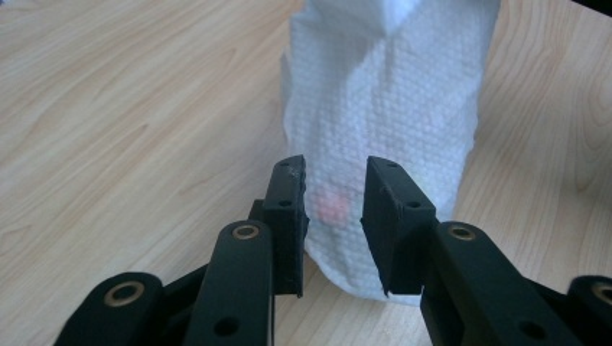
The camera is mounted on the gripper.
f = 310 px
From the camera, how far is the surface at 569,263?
approx. 20.2 centimetres
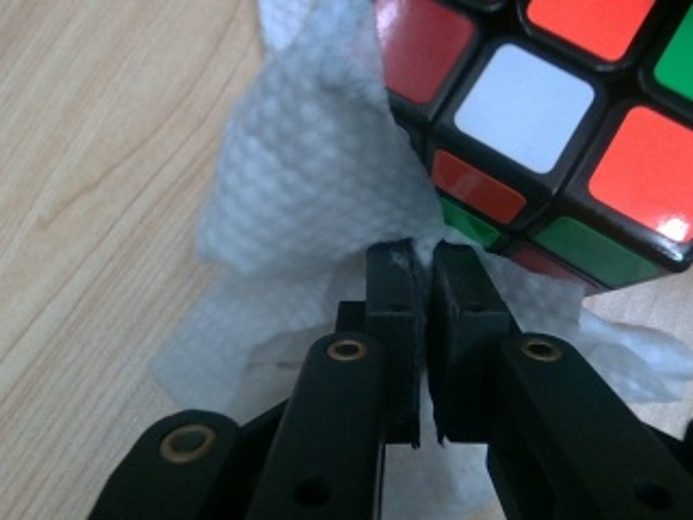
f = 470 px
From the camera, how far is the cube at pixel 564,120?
approx. 5.7 centimetres
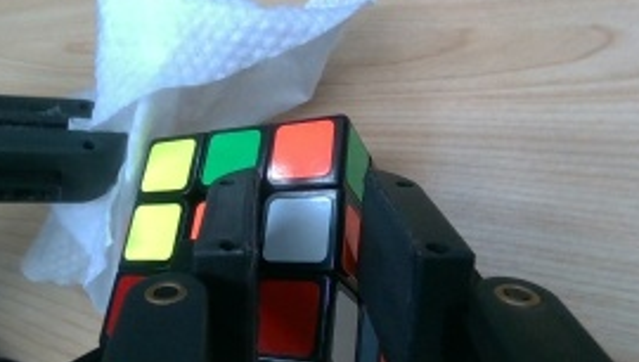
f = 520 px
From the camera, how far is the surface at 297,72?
approx. 16.2 centimetres
